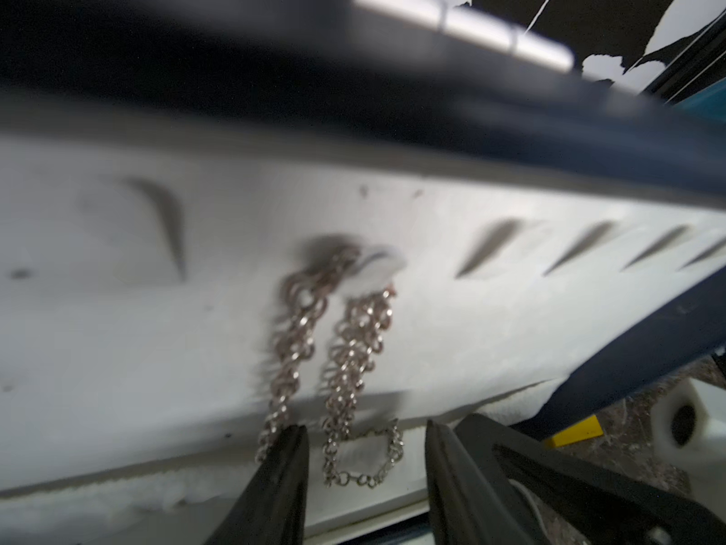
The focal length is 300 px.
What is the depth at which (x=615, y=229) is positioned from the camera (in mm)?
61

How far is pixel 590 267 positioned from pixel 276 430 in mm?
92

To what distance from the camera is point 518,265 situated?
64 mm

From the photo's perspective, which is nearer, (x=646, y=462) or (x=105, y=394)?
(x=105, y=394)

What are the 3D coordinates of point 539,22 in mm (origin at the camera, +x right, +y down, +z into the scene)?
(240, -318, 402)

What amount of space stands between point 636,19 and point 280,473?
65.5cm

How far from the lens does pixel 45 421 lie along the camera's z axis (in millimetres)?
66

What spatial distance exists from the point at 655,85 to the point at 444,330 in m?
0.719

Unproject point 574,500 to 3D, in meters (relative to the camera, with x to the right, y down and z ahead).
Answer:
(0.080, 0.081, 0.117)

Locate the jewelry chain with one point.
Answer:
(348,349)

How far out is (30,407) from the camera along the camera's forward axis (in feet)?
0.202

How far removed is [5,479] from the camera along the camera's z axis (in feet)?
0.257

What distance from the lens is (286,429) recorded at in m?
0.090

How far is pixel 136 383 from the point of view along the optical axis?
0.212 ft

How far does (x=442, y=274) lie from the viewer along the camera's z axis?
0.204ft

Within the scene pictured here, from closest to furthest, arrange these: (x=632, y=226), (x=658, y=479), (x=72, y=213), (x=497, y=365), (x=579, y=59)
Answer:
(x=72, y=213), (x=632, y=226), (x=497, y=365), (x=658, y=479), (x=579, y=59)

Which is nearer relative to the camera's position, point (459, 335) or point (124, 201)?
point (124, 201)

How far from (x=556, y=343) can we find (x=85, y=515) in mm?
159
